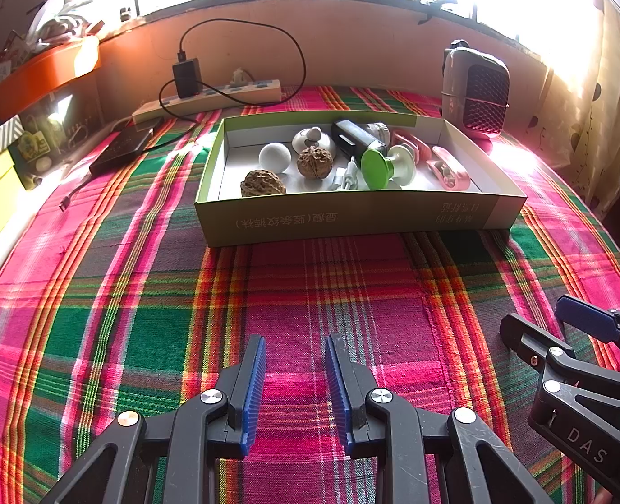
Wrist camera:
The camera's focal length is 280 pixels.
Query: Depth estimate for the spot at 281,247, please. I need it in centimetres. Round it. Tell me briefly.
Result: Along the camera's viewing axis, the spot at 281,247 is 17 centimetres out.
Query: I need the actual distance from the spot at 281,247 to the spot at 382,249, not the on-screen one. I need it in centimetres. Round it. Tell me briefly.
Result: The real-world distance between the spot at 281,247 and the spot at 382,249 is approximately 6 centimetres.
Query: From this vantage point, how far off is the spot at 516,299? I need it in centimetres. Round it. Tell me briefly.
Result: From the viewpoint of this photo, the spot at 516,299 is 14 centimetres away.
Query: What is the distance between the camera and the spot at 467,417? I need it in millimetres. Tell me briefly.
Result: Measured from the camera, the spot at 467,417 is 60 millimetres away.
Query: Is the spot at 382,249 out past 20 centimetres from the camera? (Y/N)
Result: N
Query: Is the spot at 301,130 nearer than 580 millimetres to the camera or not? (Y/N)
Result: Y
